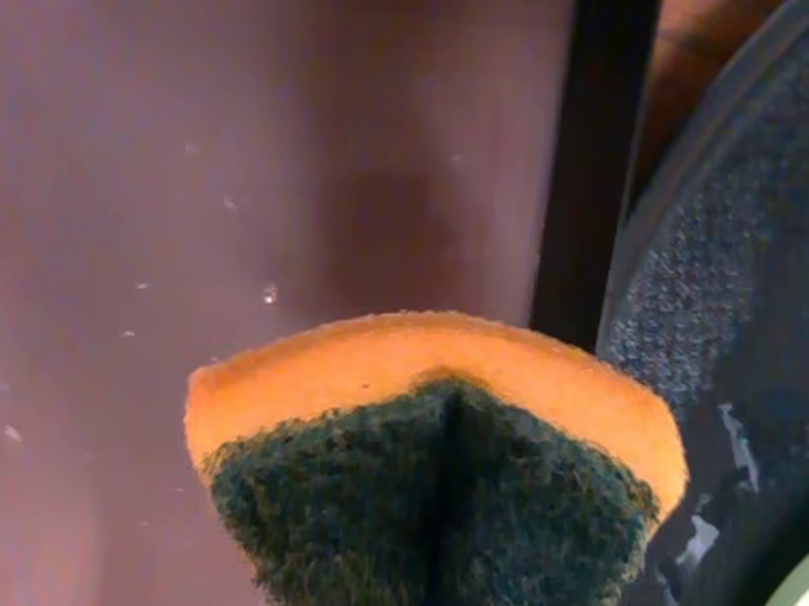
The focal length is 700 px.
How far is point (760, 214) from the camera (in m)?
0.188
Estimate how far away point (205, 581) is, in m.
0.200
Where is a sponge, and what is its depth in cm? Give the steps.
Position in the image: (440, 466)
Edge pixels: (254, 568), (682, 491)
Apparent span = sqrt((682 - 254)^2 + (568 - 491)^2) = 435 px
Physical span ≈ 4.8 cm
Distance = focal length * physical span / apparent span = 700 * 4.8 / 435 = 7.7 cm
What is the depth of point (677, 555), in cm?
21.1
